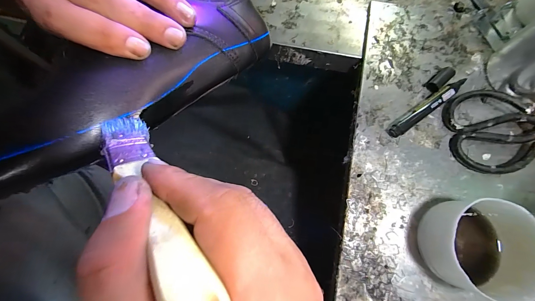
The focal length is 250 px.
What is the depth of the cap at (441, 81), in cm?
33.1
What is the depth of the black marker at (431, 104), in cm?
32.0
